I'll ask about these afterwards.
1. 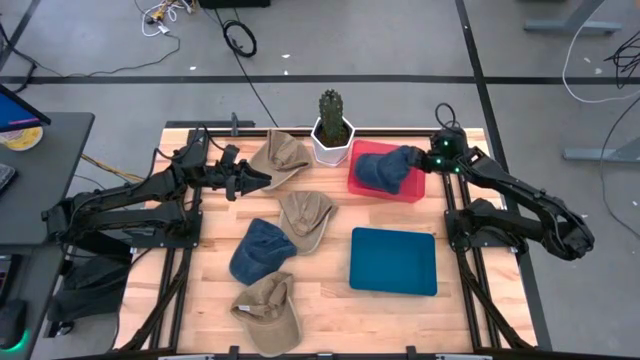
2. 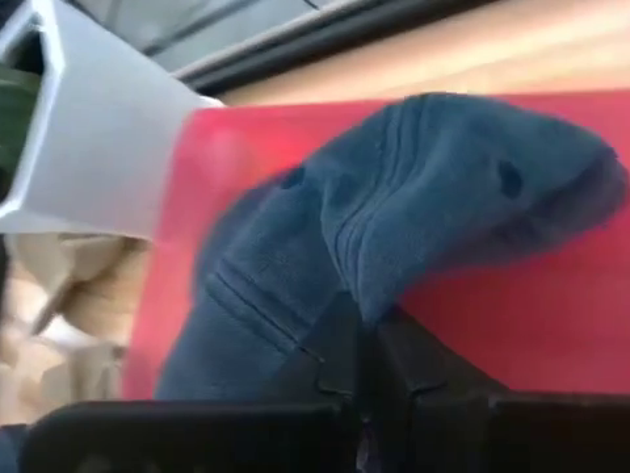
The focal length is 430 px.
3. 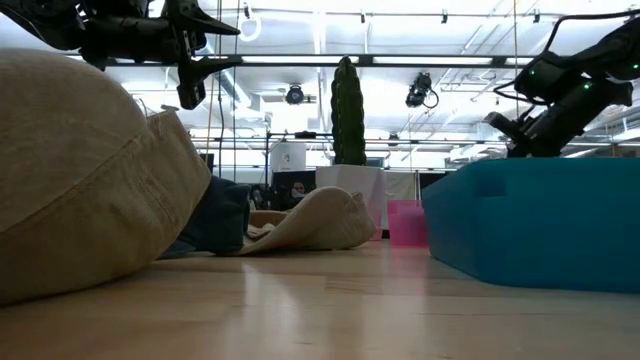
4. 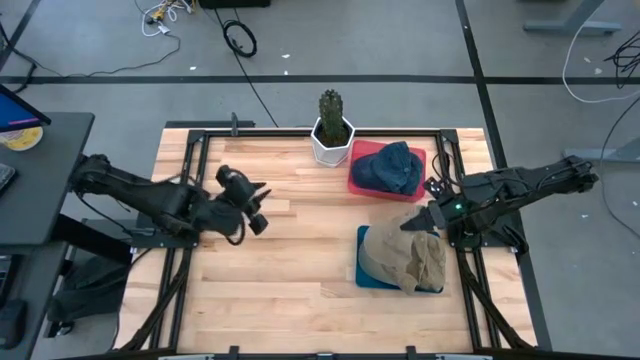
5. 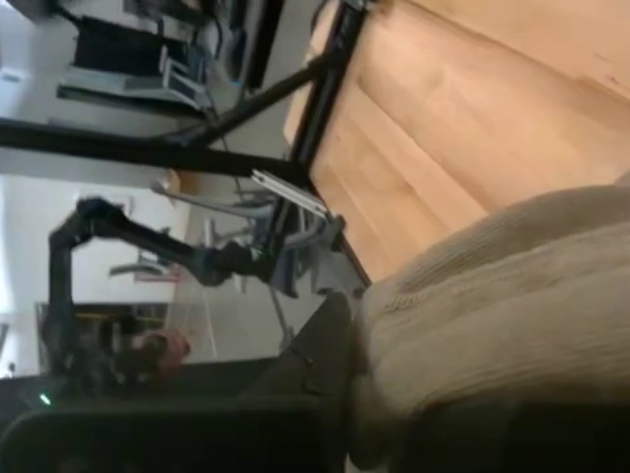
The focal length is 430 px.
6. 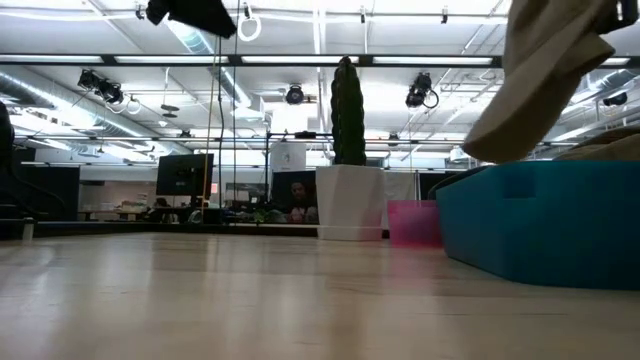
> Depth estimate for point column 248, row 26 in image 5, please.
1.017 m
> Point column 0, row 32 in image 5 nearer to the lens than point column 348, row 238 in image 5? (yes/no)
no
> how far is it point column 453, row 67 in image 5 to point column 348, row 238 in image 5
0.291 m
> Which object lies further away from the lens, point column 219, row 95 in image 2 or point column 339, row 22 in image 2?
point column 219, row 95 in image 2
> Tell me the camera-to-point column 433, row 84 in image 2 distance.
0.228 m
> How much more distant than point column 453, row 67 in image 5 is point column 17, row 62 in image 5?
3.939 m
